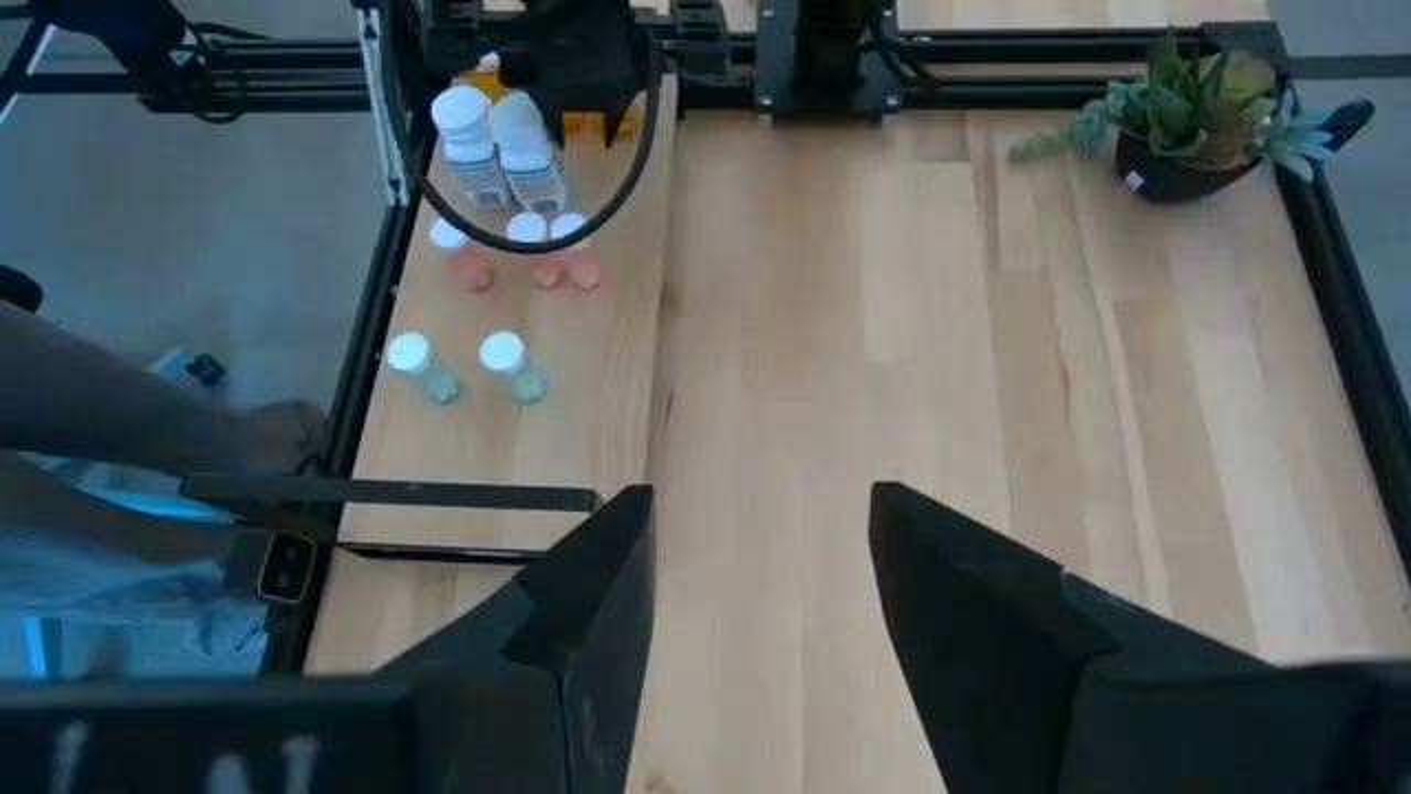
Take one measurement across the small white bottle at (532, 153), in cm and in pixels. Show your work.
True size ≈ 3.8 cm
Endpoints: (500, 163), (553, 147)
Size in the image = sqrt((553 - 500)^2 + (163 - 147)^2) = 55 px
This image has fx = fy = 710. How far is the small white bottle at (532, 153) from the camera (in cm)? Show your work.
Distance = focal length * true size / size in the image = 710 * 3.8 / 55 = 49.1 cm
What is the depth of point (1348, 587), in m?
0.449
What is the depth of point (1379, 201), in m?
1.506
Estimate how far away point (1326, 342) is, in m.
0.513
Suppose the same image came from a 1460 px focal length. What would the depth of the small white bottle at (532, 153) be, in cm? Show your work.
Distance = focal length * true size / size in the image = 1460 * 3.8 / 55 = 100.9 cm
